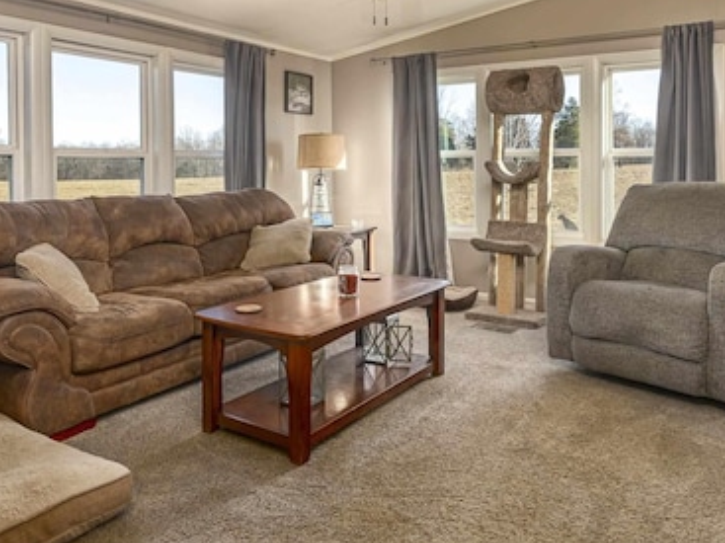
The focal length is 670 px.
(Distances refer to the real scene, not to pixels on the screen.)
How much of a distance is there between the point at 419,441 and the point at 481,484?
0.42 meters

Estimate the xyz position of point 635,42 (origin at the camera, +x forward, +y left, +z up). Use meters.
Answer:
(4.85, -1.99, 1.67)

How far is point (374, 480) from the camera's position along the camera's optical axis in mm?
2402

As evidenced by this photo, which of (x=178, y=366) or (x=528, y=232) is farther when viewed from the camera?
(x=528, y=232)

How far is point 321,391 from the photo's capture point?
117 inches

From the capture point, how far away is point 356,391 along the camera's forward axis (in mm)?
3101

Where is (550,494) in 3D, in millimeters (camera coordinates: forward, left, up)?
(2282, -639, -757)

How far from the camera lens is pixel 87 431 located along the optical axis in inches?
114

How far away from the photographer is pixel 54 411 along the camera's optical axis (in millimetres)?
2755

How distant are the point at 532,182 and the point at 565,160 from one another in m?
0.31

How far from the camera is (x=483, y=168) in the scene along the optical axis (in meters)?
5.66

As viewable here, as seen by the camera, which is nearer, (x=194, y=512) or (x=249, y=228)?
(x=194, y=512)

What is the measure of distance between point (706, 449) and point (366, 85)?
14.4 ft

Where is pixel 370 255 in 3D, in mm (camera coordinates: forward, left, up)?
(5721, -71, 137)

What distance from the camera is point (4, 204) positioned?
3.46 metres

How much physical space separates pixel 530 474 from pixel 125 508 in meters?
1.40

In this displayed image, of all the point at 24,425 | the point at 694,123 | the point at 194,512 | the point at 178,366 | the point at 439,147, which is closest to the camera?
the point at 194,512

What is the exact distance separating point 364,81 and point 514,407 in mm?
3853

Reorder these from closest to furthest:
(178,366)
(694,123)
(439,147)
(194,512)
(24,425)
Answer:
1. (194,512)
2. (24,425)
3. (178,366)
4. (694,123)
5. (439,147)

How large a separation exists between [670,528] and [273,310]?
5.50ft

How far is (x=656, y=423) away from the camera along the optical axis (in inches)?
114

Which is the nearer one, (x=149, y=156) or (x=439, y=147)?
(x=149, y=156)

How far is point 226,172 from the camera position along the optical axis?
5.12 metres
